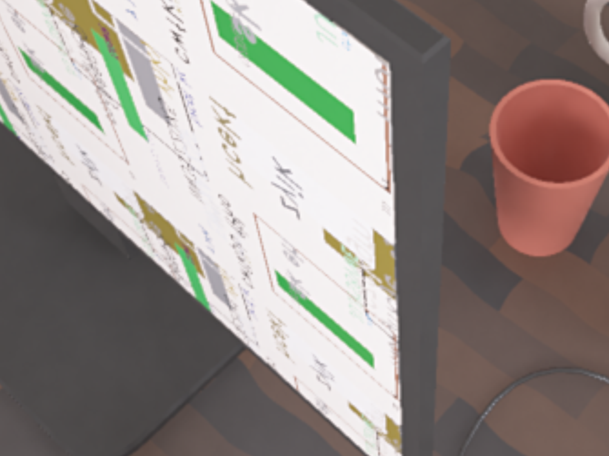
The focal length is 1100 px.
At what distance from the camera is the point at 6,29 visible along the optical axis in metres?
0.437

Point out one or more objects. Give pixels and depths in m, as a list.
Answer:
- monitor [102, 71]: 0.376 m
- cup [553, 151]: 0.618 m

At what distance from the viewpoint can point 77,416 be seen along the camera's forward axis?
60.0 cm

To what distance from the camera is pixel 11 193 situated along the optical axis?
2.194 ft

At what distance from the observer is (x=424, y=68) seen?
20.8 centimetres

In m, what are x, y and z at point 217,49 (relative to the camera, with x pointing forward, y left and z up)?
(0.282, 0.022, 0.045)

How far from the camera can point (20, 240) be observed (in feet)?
2.143

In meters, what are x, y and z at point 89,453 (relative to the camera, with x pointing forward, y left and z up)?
(0.590, 0.105, -0.112)

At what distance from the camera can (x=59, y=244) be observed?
0.650m

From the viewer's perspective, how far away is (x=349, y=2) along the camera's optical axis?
0.701 ft

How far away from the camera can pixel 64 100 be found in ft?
1.464
